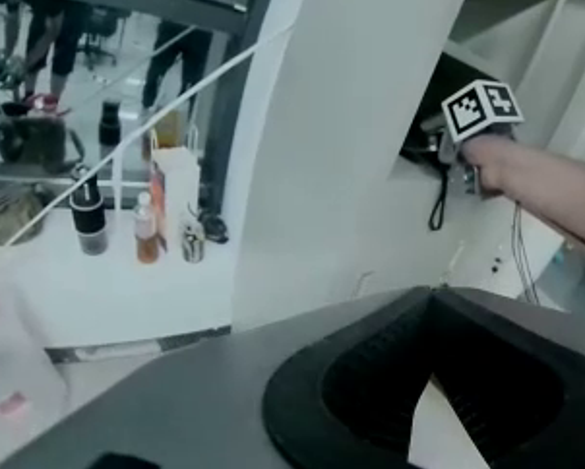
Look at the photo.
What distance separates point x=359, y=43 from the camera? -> 354 mm.
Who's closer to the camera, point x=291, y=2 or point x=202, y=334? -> Point x=291, y=2.
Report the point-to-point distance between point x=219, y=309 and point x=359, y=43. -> 974 mm.
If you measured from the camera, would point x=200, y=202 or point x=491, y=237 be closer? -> Point x=491, y=237.
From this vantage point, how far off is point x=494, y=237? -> 700 mm.
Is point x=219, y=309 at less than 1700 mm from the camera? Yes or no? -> Yes.
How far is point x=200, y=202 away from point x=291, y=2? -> 795 mm.
